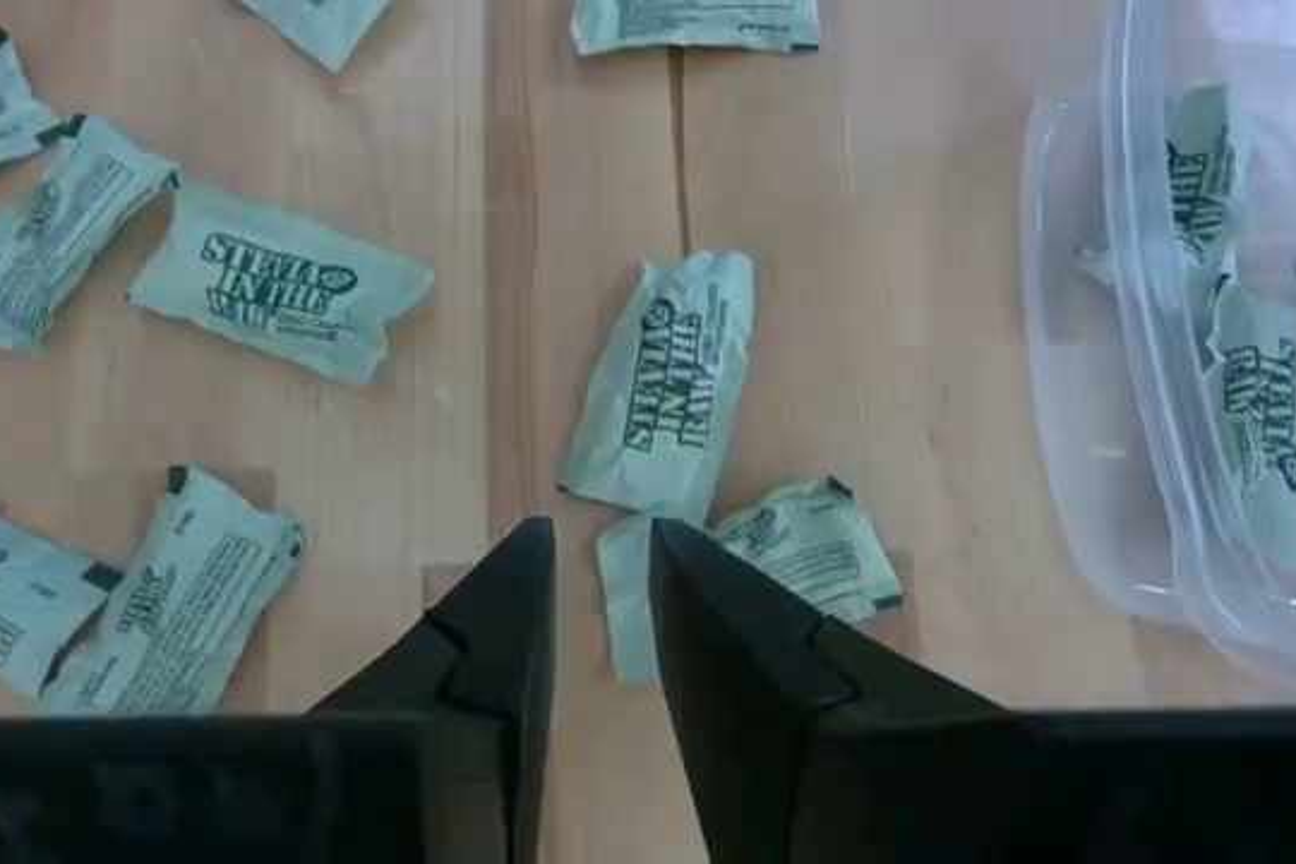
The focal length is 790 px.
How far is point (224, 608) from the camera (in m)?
0.15
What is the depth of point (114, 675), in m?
0.15
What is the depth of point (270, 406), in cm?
16.3
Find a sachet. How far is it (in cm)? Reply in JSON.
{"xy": [663, 382], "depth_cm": 16.0}
